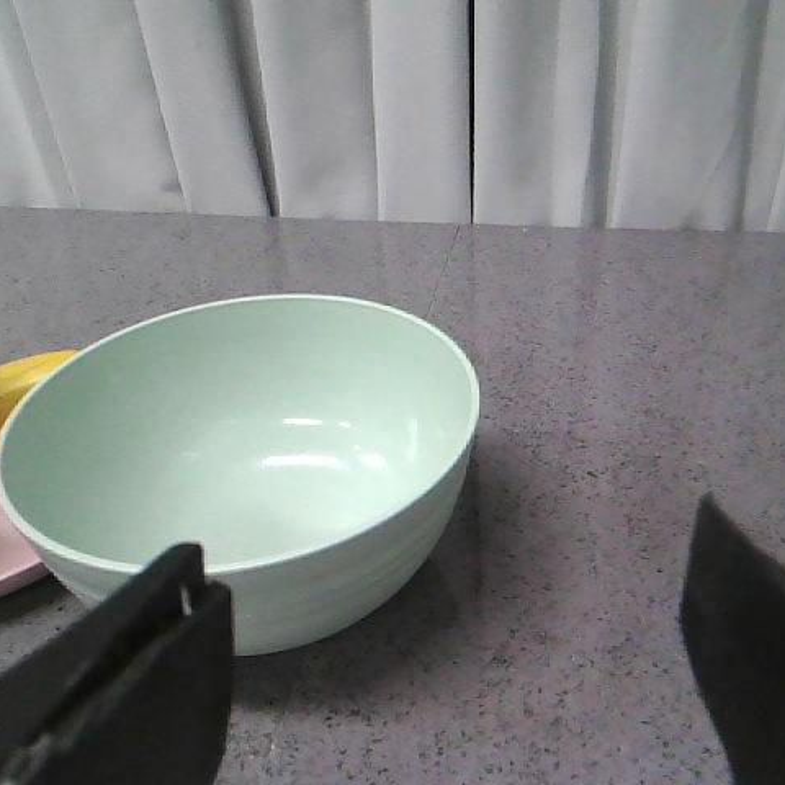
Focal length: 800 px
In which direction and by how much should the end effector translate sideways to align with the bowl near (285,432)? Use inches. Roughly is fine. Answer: left 3
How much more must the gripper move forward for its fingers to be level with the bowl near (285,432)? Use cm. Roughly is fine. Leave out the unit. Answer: 30
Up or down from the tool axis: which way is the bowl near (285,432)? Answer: down
